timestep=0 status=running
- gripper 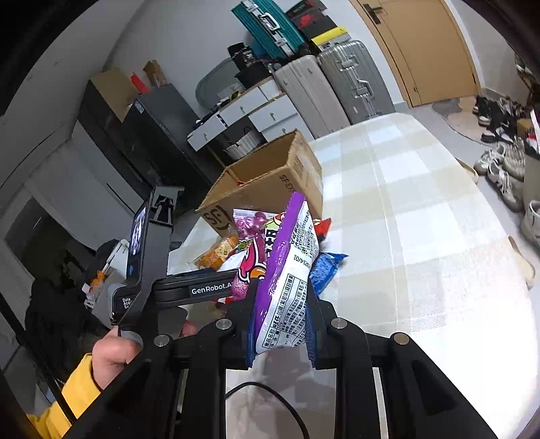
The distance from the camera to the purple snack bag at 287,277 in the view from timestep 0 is 4.1 in.
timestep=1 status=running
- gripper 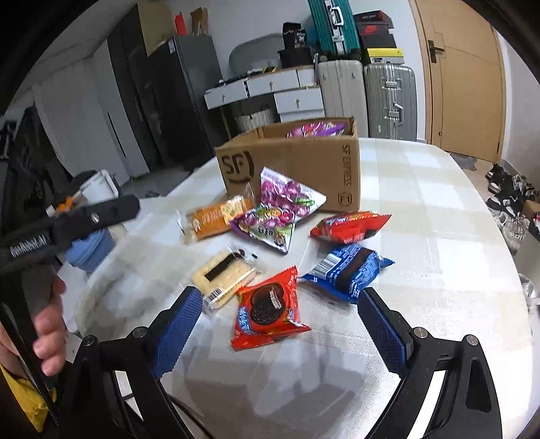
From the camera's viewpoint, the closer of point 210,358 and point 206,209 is point 210,358.
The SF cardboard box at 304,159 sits 9.1 in from the camera.
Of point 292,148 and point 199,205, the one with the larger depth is point 199,205.
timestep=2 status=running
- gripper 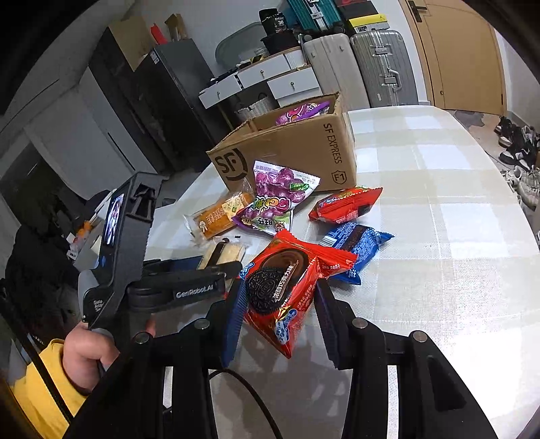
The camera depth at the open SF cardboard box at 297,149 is 9.0 in.
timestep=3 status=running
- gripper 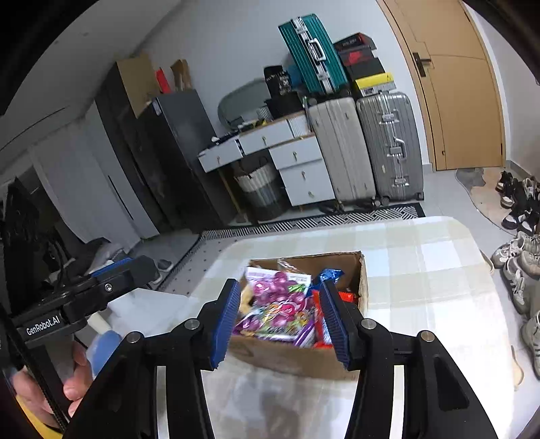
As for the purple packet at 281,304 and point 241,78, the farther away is point 241,78.
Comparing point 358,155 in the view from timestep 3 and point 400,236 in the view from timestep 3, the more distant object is point 358,155 in the view from timestep 3.
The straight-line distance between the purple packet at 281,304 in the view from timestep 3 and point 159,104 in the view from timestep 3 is 73.1 in.
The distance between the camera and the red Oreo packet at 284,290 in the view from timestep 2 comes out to 4.6 in.
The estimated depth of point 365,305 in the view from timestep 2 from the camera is 6.1 in.
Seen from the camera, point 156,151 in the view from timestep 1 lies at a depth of 81.4 in.
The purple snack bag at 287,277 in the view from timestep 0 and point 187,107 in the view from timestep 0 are 89.5 in apart.
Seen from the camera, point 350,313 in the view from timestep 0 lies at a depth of 7.6 in.
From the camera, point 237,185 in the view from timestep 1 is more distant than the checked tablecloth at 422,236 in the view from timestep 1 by 3.5 in.
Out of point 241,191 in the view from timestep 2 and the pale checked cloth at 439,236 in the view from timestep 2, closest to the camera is the pale checked cloth at 439,236 in the view from timestep 2.
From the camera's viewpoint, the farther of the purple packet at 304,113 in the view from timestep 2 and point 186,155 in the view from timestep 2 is point 186,155 in the view from timestep 2.
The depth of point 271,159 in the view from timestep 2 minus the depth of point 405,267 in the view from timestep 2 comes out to 3.6 in.
